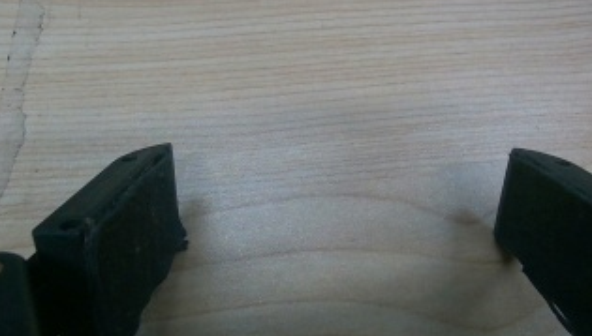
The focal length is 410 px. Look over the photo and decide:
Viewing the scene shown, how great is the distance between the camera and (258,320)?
7.2 centimetres

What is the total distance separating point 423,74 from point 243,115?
6.0 cm

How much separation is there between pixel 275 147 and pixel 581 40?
0.390 ft

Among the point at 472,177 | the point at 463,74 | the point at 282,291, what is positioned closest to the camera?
the point at 282,291

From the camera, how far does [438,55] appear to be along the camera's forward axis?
0.135 meters

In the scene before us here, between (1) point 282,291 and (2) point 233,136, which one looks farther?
(2) point 233,136

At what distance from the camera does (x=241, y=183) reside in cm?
10.0

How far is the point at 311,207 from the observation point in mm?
94

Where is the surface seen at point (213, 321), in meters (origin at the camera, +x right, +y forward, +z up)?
(-0.014, 0.072, -0.027)

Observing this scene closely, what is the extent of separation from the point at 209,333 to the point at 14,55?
0.115 metres

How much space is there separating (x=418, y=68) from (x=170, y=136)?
0.080 m

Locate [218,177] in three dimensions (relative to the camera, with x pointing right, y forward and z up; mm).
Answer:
(-19, 101, -2)

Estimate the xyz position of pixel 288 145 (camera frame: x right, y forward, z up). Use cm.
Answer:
(-0.2, 11.0, 0.6)

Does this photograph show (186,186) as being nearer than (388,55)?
Yes

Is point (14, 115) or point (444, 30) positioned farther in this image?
point (444, 30)

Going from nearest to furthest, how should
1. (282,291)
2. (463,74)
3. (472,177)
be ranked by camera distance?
(282,291), (472,177), (463,74)

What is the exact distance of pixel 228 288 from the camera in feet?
0.254

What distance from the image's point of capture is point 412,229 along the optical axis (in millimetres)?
89

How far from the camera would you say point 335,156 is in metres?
0.107

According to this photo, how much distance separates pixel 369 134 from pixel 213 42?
6.2 cm

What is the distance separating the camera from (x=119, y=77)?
12.5 centimetres

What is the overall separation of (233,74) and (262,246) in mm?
63

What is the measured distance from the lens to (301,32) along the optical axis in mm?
139
